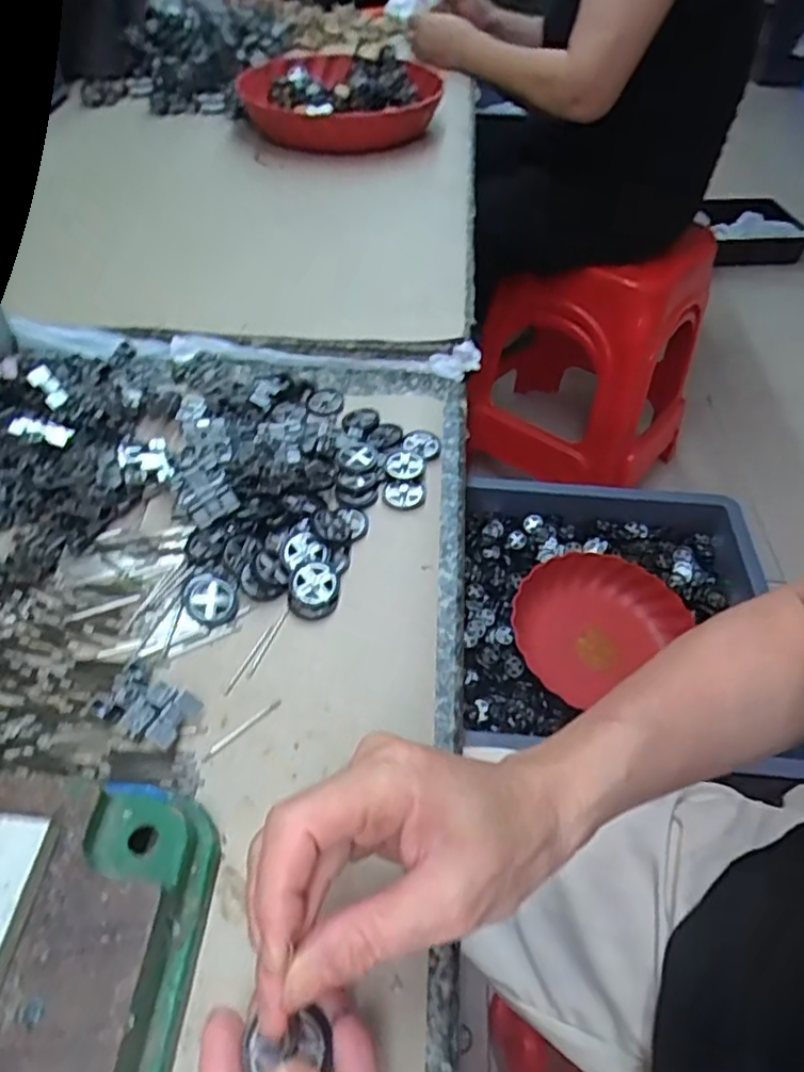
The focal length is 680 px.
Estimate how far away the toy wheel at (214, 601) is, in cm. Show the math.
Edge pixels: (210, 572), (210, 630)
Physical size ≈ 3.1 cm
Apparent size = 630 − 572 = 58 px
Depth = focal length × physical size ÷ apparent size = 680 × 3.1 ÷ 58 = 36.3 cm
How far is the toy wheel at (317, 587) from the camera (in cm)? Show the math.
Edge pixels: (314, 561), (314, 620)
Physical size ≈ 3.3 cm
Apparent size = 620 − 561 = 59 px
Depth = focal length × physical size ÷ apparent size = 680 × 3.3 ÷ 59 = 38.0 cm
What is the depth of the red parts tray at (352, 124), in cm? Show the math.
Edge pixels: (235, 91), (441, 100)
Physical size ≈ 24.0 cm
Apparent size = √((441 − 235)² + (100 − 91)²) = 206 px
Depth = focal length × physical size ÷ apparent size = 680 × 24.0 ÷ 206 = 79.2 cm
